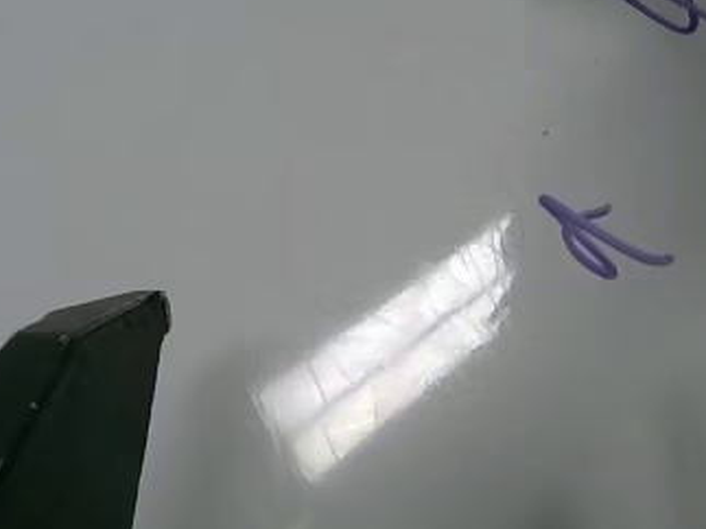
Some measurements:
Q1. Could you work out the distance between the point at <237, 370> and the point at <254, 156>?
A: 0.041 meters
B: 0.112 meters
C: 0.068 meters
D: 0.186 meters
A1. A

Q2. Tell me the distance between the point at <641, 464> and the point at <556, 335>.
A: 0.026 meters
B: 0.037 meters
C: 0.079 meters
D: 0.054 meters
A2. A

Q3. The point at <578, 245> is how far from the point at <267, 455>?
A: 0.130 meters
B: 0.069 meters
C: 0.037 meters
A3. B

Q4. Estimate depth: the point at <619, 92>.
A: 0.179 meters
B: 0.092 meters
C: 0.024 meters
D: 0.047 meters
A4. A

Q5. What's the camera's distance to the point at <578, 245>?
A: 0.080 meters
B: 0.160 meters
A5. B

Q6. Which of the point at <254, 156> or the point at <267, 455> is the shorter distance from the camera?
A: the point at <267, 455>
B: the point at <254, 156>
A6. A

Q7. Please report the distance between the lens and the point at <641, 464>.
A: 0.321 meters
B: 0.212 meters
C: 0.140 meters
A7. C

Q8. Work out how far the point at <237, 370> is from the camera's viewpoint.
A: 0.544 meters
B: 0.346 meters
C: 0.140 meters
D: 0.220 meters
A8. C

